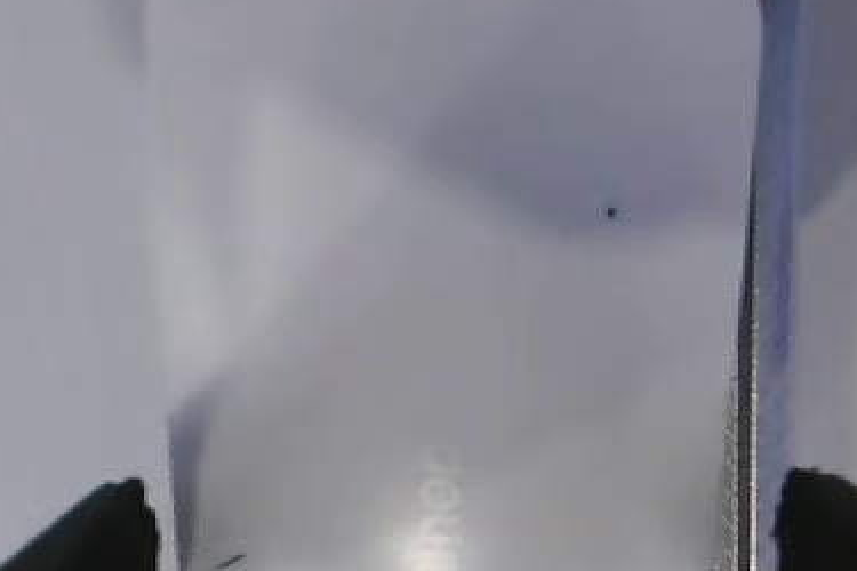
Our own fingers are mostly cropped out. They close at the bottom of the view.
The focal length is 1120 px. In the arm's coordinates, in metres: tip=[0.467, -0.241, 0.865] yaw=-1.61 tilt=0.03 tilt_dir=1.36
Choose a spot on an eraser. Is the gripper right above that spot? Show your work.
Eraser: at (455, 330)
Where the gripper would land: (460, 526)
Gap right in the image ≈ 0.000 m
Gap up in the image ≈ 0.023 m
Image right, in the arm's axes = (cos(yaw), sin(yaw)) = (cos(-1.61), sin(-1.61)) = (-0.039, -0.999)
Image up, in the arm's axes = (-sin(yaw), cos(yaw)) = (0.999, -0.039)
Move = gap right × image right + gap up × image up = 0.000 × (-0.039, -0.999) + 0.023 × (0.999, -0.039) = (0.023, -0.001) m
Target = tip + move = (0.467, -0.241) + (0.023, -0.001) = (0.490, -0.242) m
Length of the move = √(0.023² + (-0.001)²) = 0.023 m
Lined up (within 0.02 m)? 0.023 ≥ 0.02, so no
